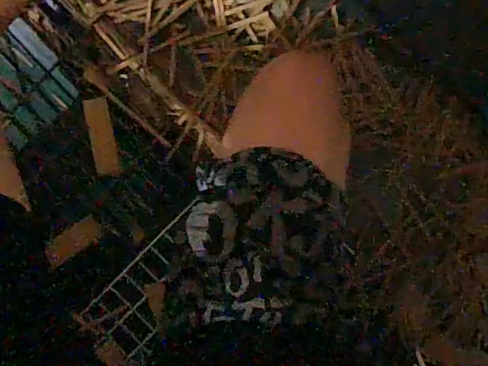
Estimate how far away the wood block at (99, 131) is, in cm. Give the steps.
Opposite edges: (93, 98), (110, 175)
True span ~ 14.6 cm
Apparent span = sqrt((110 - 93)**2 + (175 - 98)**2) = 79 px
Focal length ~ 480 px
Distance from the camera = focal length * true span / apparent span = 480 * 14.6 / 79 = 88.7 cm
